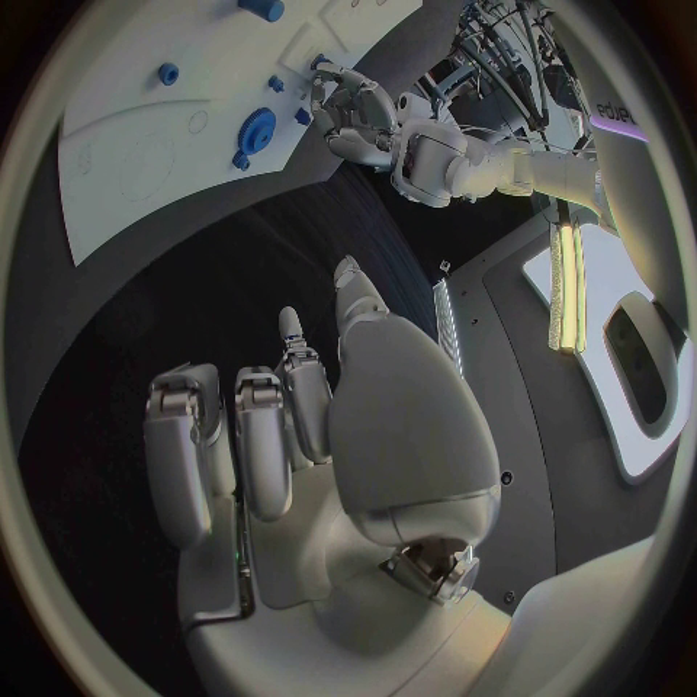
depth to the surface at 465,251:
98 inches.
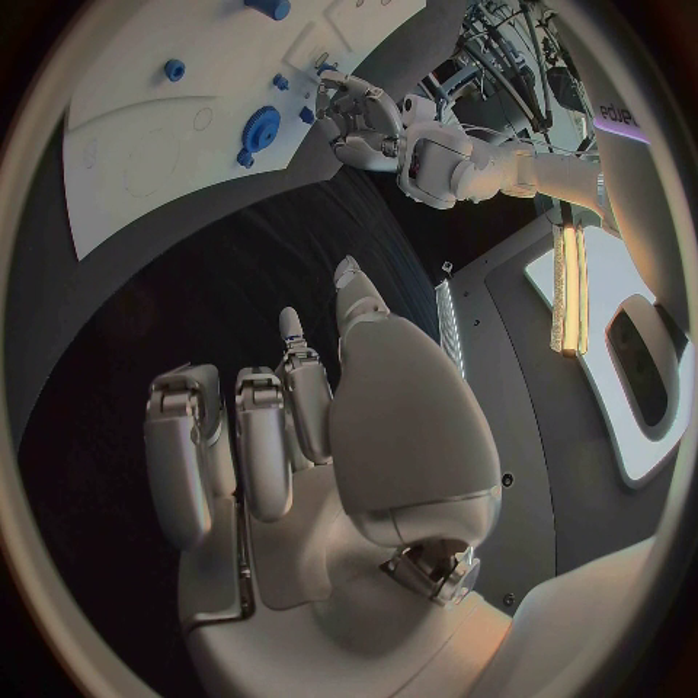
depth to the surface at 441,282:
111 inches.
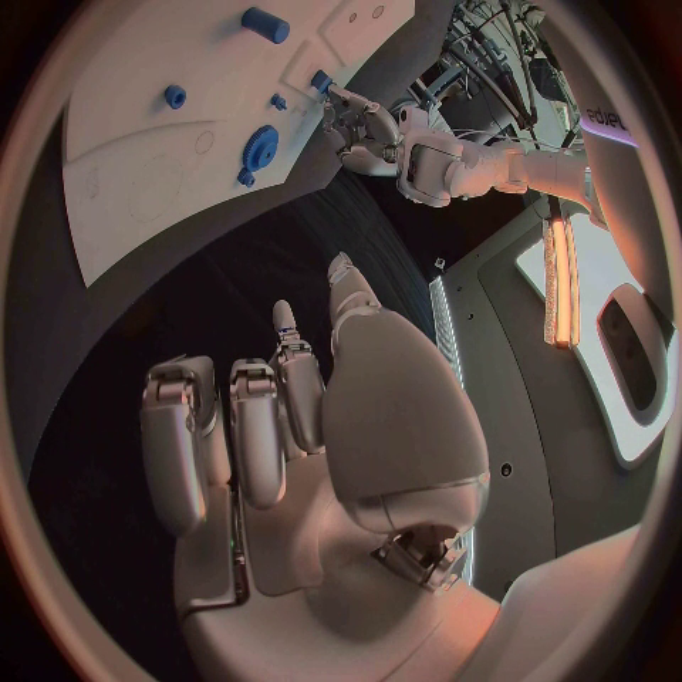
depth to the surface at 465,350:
68 inches.
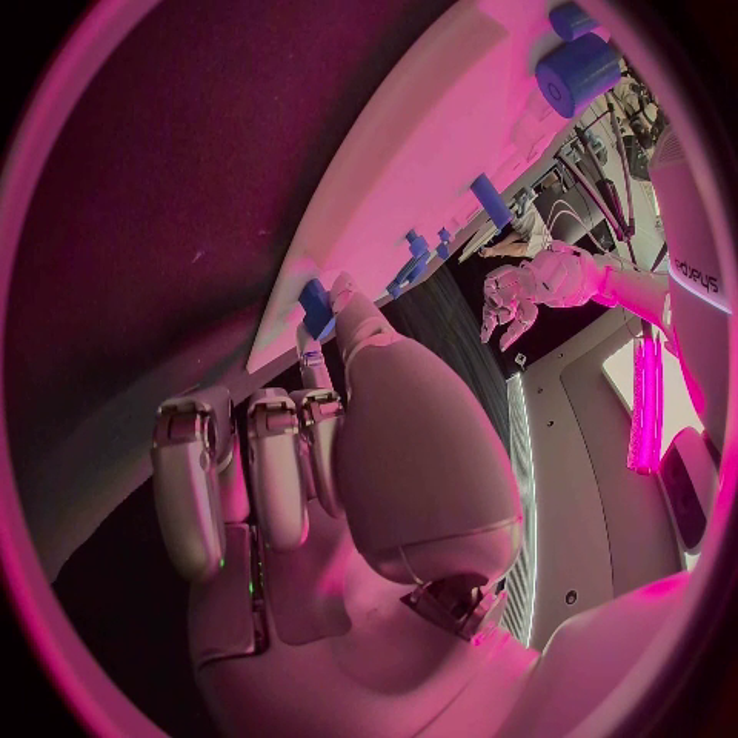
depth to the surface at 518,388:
93 inches.
